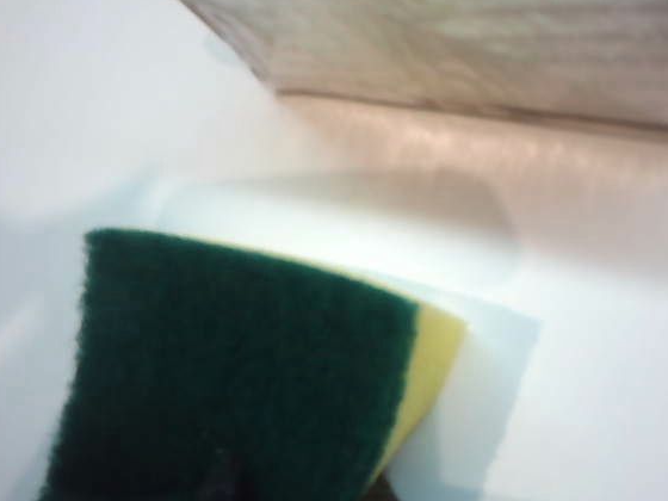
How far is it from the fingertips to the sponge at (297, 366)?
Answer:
22 mm
